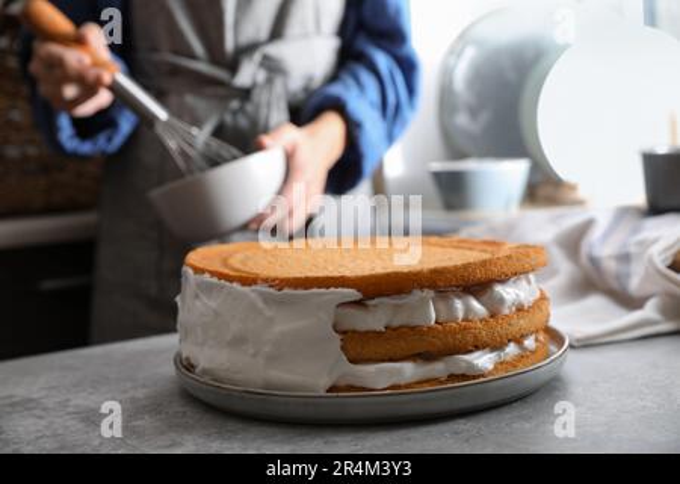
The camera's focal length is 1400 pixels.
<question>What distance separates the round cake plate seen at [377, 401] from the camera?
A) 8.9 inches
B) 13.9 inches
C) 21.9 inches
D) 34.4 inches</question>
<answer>D</answer>
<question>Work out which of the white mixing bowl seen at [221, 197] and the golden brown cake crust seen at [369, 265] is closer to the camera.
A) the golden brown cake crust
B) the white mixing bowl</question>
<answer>A</answer>
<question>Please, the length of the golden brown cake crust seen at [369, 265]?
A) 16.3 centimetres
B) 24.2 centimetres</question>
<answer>B</answer>
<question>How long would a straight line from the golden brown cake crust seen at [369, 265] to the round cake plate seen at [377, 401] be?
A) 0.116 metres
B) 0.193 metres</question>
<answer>A</answer>
